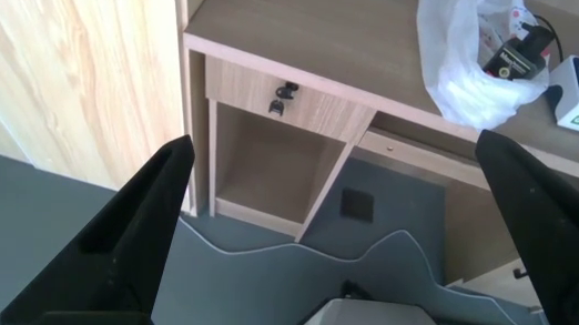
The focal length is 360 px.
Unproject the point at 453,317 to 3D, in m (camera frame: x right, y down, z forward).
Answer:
(0.503, 0.479, 1.112)

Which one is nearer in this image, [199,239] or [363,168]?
[199,239]

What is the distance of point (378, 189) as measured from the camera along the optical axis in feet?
4.305

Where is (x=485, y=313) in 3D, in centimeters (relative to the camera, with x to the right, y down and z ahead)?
(61.9, 47.8, 113.9)

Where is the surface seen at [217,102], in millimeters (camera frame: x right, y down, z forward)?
(-140, -116, 712)

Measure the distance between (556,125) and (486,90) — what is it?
0.231 m

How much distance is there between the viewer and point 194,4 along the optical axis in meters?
0.564

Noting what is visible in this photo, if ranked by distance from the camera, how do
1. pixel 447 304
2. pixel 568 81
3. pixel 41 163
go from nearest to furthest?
pixel 568 81 < pixel 41 163 < pixel 447 304

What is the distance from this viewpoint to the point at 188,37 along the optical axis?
0.557m

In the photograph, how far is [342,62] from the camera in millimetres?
587

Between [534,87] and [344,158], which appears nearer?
[534,87]

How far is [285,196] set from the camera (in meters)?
1.086

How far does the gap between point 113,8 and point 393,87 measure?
44.2cm

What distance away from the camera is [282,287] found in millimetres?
1066

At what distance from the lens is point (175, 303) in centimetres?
99.4

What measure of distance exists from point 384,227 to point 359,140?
643 millimetres

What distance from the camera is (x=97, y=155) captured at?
0.909m

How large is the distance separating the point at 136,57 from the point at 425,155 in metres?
0.532

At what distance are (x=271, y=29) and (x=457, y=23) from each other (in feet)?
0.957

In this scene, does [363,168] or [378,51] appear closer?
[378,51]

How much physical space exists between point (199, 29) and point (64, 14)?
0.703ft

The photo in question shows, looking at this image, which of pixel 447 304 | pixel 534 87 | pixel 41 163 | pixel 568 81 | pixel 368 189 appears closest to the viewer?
pixel 534 87

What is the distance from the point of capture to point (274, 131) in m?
1.207
